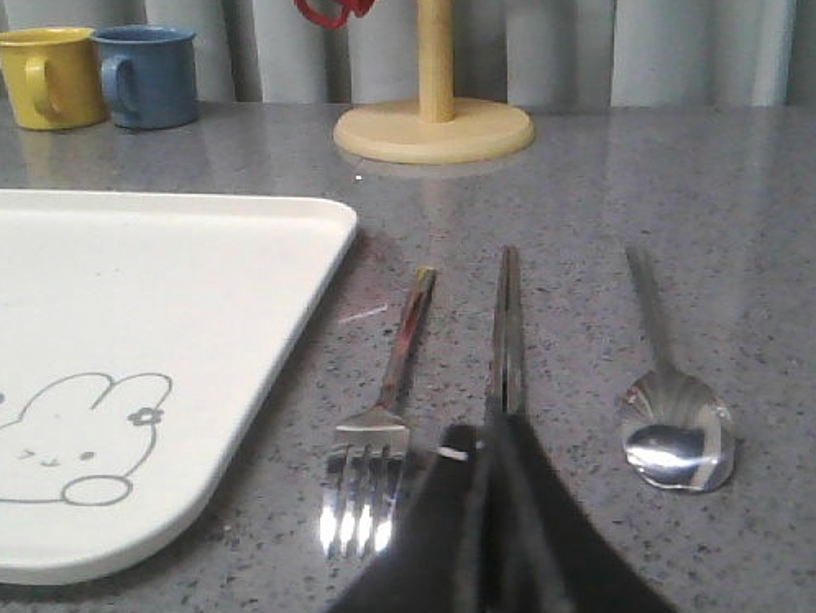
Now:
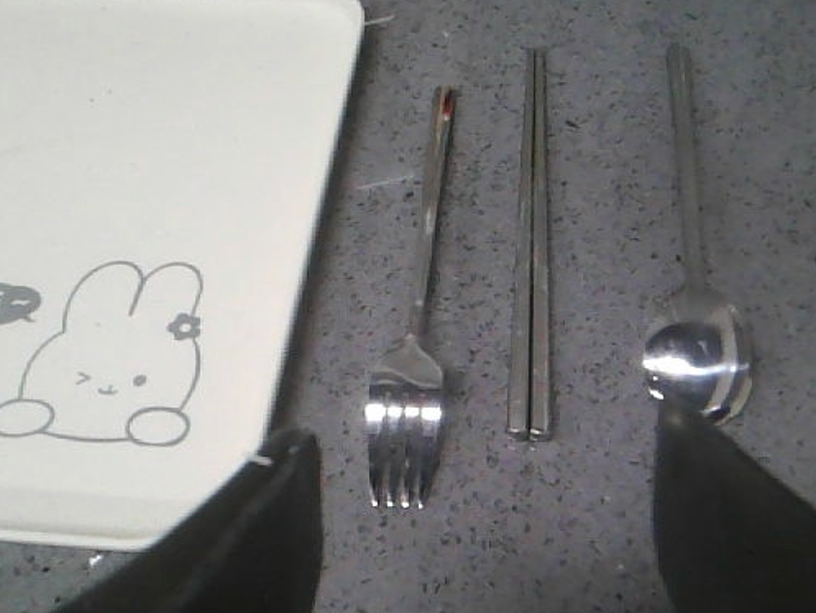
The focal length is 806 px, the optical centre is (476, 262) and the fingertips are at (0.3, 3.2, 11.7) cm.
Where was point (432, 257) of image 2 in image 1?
[406, 368]
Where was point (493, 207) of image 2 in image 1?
[468, 340]
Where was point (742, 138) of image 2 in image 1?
[701, 299]
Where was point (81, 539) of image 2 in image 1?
out of view
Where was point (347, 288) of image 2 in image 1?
[318, 392]
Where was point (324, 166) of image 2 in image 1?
[308, 300]
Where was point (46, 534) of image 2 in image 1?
out of view
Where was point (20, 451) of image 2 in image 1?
out of view
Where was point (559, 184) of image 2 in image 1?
[531, 325]
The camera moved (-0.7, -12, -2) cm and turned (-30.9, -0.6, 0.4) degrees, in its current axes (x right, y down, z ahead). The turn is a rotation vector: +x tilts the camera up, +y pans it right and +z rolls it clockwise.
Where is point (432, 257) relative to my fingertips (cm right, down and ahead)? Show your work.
In image 1: (406, 368)
Lens distortion: small
Corrected for the turn = (406, 368) rotated by (30.9, 0.6, -0.4) degrees = (409, -86)
Shift in y = -86 - 257 = -343 px
Pixels from centre = -86 - 262 = -348 px
Depth = (focal length * move down - pixels from centre * move ahead) / shift = (806 * (-12) - (-348) * (-2)) / (-343) = (-9672 - 696) / (-343) = -10368 / (-343) = 30.2 cm
Right of the camera = (x - centre x) * depth / focal length = (432 - 476) * 30.2 / 806 = -1.6 cm
Down from the camera = (y - centre y) * depth / focal length = (257 - 262) * 30.2 / 806 = -0.2 cm
Offset = (right, down, depth) - fingertips = (-1.6, -0.2, 30.2) - (0.3, 3.2, 11.7) = (-1.9, -3.4, 18.5) cm
Between the fingers? no
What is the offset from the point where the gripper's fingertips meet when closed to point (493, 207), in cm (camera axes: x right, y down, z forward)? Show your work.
In image 1: (468, 340)
Lens distortion: small
Corrected for the turn = (468, 340) rotated by (30.9, 0.6, -0.4) degrees = (475, -120)
Shift in y = -120 - 207 = -327 px
Pixels from centre = -120 - 262 = -382 px
Depth = (focal length * move down - pixels from centre * move ahead) / shift = (806 * (-12) - (-382) * (-2)) / (-327) = (-9672 - 764) / (-327) = -10436 / (-327) = 31.9 cm
Right of the camera = (x - centre x) * depth / focal length = (493 - 476) * 31.9 / 806 = 0.7 cm
Down from the camera = (y - centre y) * depth / focal length = (207 - 262) * 31.9 / 806 = -2.2 cm
Offset = (right, down, depth) - fingertips = (0.7, -2.2, 31.9) - (0.3, 3.2, 11.7) = (0.4, -5.4, 20.2) cm
Between the fingers? no
